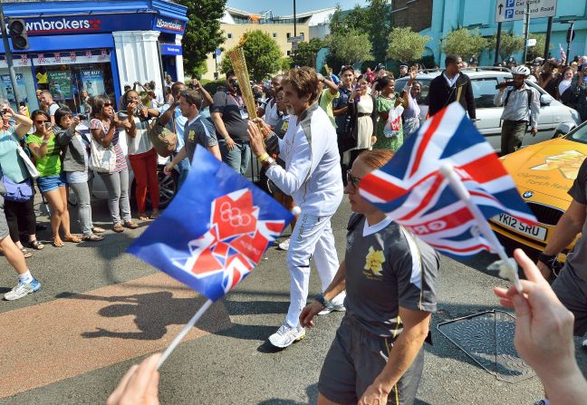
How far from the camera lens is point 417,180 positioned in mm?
1348

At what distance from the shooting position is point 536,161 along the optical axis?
4.96 m

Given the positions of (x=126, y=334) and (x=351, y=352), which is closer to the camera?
(x=351, y=352)

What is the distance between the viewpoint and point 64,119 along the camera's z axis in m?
5.78

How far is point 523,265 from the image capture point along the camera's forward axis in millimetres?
1302

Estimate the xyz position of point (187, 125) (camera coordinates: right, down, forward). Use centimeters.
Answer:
(-128, -93, 535)

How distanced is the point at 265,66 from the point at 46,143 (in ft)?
166

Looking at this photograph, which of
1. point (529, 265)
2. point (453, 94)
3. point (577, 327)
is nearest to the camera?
point (529, 265)

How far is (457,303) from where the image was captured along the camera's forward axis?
13.4ft

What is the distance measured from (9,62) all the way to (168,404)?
957 cm

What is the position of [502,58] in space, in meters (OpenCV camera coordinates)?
(23.20, -16.00, 49.19)

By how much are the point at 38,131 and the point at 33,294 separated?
2.05 meters

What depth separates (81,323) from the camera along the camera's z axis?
4.04m

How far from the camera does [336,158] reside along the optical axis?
3453 millimetres

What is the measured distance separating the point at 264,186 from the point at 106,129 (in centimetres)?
252

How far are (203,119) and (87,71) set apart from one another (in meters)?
12.3

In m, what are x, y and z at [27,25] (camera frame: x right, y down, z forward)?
(-8.86, -5.89, 14.75)

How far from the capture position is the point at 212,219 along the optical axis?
1588 mm

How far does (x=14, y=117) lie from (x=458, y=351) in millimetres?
5121

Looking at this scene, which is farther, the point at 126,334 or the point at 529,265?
the point at 126,334

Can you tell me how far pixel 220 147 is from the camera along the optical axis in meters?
6.16

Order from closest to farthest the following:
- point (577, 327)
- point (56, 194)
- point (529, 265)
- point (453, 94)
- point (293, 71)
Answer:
point (529, 265), point (577, 327), point (293, 71), point (56, 194), point (453, 94)

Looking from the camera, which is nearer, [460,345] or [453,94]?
[460,345]
